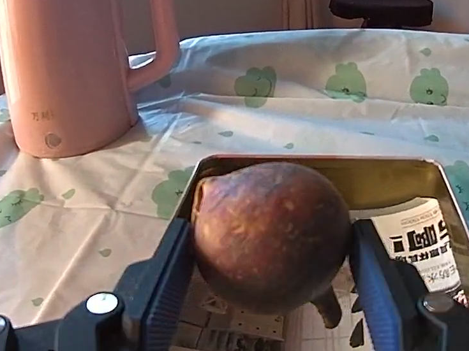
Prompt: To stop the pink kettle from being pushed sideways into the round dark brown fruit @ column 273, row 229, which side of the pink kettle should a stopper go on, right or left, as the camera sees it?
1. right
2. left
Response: 1. right

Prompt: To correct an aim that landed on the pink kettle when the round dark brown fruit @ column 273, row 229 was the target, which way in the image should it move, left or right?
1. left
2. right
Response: 2. right

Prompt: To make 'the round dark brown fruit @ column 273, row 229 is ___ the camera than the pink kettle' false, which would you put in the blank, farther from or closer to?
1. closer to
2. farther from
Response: 2. farther from

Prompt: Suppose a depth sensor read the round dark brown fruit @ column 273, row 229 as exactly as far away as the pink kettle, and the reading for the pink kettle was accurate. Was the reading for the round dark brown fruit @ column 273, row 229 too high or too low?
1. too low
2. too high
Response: 2. too high

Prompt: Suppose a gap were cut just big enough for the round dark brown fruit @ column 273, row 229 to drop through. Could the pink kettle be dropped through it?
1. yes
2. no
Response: 2. no

